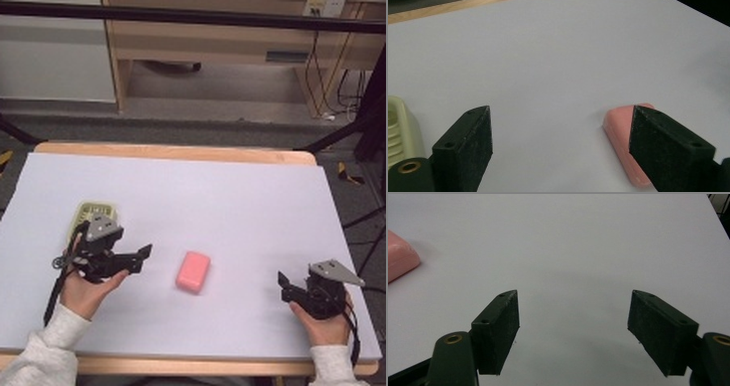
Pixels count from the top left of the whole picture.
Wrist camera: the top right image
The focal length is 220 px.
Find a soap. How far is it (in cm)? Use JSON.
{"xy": [621, 138], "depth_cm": 20.3}
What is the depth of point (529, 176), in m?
0.20
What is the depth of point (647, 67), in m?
0.31
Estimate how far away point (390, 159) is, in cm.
18.5
